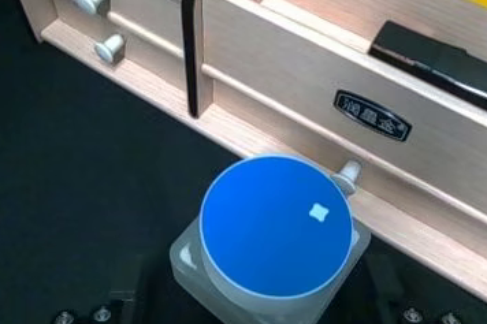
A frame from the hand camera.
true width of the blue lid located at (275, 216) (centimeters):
5
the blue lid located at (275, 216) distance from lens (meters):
0.19
